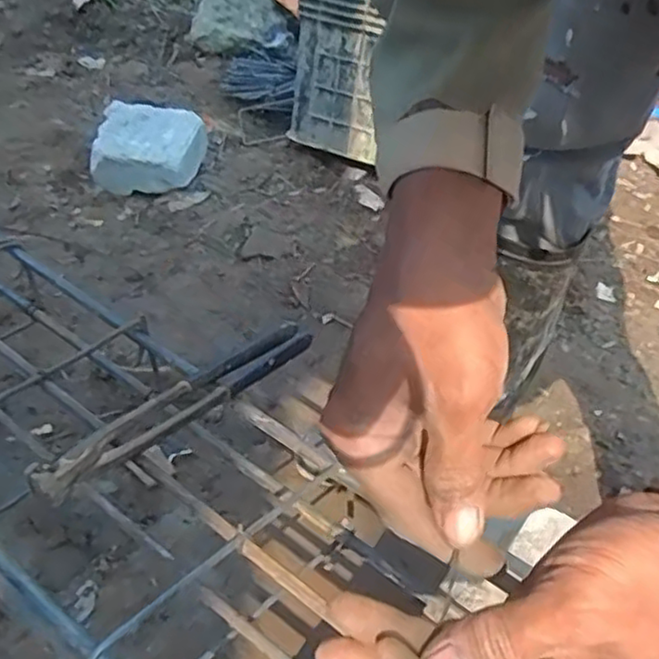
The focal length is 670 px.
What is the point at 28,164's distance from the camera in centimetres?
136.2

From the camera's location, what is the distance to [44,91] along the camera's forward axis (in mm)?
1652

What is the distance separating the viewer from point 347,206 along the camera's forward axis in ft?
4.317

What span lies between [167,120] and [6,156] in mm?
335

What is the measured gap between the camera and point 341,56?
51.99 inches

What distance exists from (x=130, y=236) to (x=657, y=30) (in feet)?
3.094

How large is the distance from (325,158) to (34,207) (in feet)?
1.942

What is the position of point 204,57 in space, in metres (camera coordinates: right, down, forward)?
(-0.335, -0.728, 1.821)

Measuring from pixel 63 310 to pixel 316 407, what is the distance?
401 millimetres

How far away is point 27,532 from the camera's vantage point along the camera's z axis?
27.91 inches

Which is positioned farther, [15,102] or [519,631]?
[15,102]

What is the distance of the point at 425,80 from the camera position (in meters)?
0.300

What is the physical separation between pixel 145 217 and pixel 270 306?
35.1 centimetres

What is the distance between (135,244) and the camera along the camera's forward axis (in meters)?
1.189

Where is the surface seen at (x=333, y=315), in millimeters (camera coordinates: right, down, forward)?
(6, -21, 1043)

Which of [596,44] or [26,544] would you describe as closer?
[596,44]

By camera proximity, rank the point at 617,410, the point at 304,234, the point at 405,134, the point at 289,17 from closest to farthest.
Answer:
the point at 405,134 < the point at 617,410 < the point at 304,234 < the point at 289,17

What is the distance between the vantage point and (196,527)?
0.724m

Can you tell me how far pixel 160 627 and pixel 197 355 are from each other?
1.353ft

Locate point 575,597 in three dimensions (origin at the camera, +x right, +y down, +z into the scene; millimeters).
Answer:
(86, 94, 233)

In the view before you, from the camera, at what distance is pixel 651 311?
44.00 inches

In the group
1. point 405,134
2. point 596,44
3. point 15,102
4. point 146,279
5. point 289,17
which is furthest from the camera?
point 289,17
